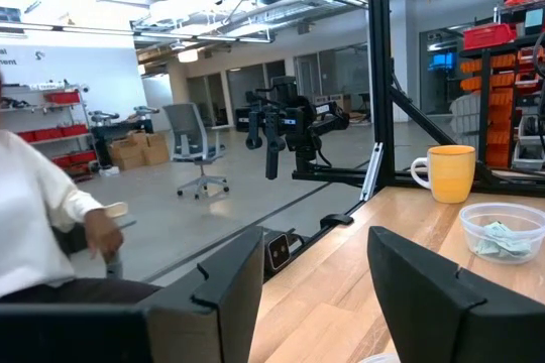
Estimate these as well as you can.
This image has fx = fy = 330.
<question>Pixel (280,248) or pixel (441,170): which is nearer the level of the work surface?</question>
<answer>Pixel (280,248).</answer>
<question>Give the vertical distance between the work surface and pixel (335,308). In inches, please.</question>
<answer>Approximately 0.0 inches.</answer>
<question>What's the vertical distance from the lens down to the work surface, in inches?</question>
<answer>Approximately 10.2 inches.</answer>
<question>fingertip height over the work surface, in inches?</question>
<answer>Approximately 8.3 inches.</answer>
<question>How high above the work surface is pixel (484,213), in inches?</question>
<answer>Approximately 1.6 inches.</answer>
